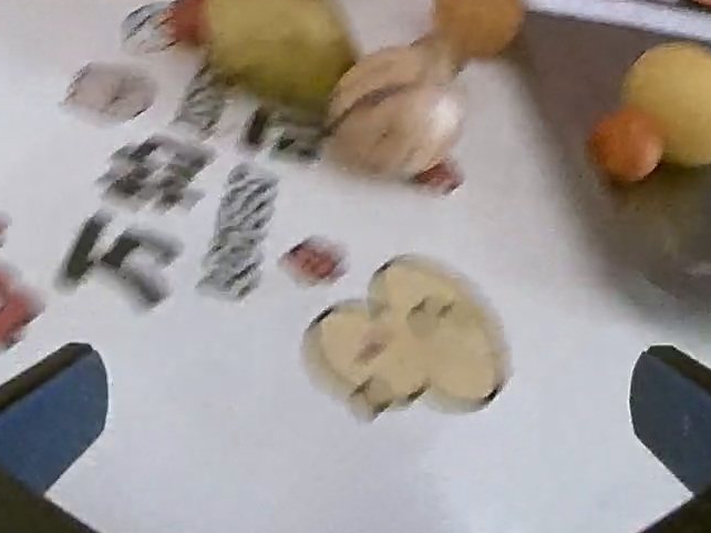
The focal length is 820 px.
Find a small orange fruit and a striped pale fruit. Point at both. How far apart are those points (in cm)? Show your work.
Small orange fruit: pixel (627, 143), depth ≈ 35.1 cm
Striped pale fruit: pixel (394, 115), depth ≈ 29.3 cm
Difference in the image plane ≈ 10.6 cm
Depth difference = 35.1 - 29.3 = 5.8 cm
Distance = √(difference in the image plane² + depth difference²) = √(10.6² + 5.8²) = 12.1 cm
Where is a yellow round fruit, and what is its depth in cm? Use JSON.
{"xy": [686, 104], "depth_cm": 35.8}
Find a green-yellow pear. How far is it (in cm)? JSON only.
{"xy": [276, 37], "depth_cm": 31.3}
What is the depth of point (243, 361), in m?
0.219
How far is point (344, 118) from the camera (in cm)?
29.8
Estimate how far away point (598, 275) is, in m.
0.298
